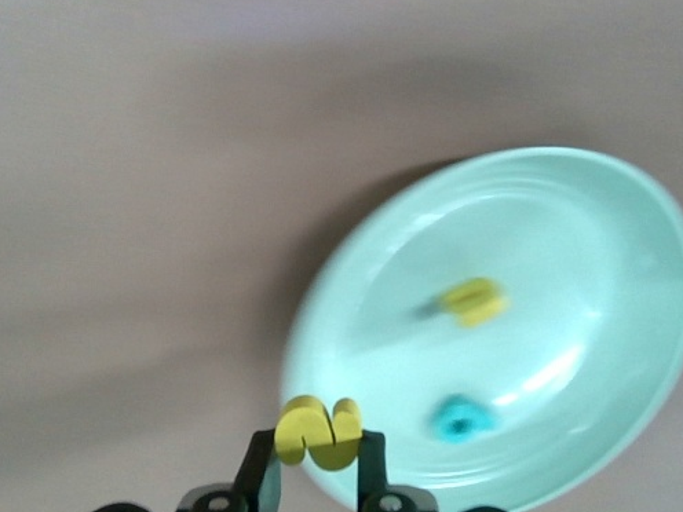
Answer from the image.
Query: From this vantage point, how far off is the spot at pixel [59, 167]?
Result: 19.6 centimeters
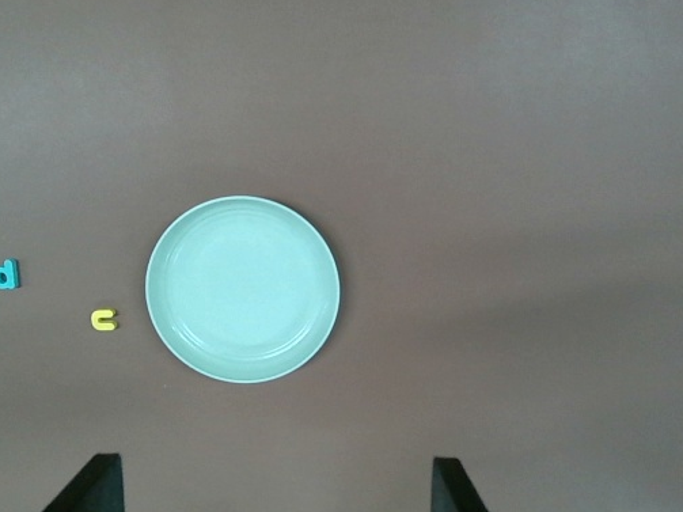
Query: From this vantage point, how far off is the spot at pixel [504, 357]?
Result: 59.1 centimeters
